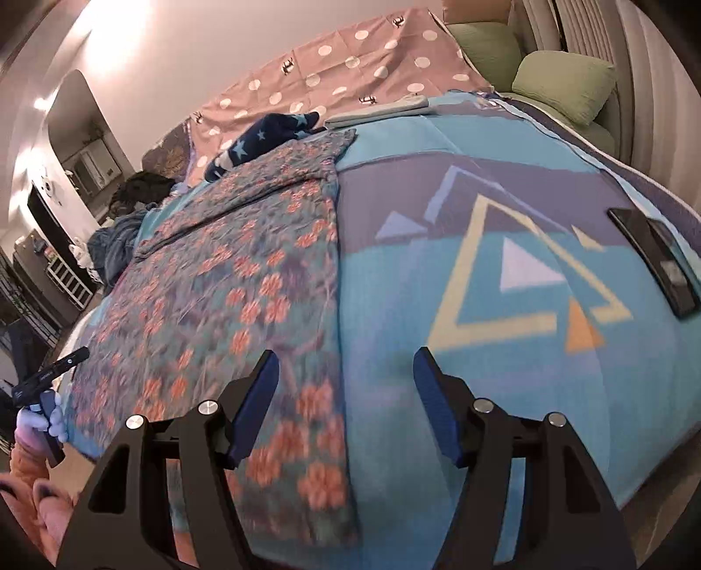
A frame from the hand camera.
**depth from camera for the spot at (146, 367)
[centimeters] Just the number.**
17.3

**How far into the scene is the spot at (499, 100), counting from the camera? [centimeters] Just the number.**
52.8

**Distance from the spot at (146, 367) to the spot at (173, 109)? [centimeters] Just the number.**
181.1

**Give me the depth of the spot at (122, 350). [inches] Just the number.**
8.3

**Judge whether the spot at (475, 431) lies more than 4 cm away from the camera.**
Yes

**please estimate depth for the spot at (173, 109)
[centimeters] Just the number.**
117.2

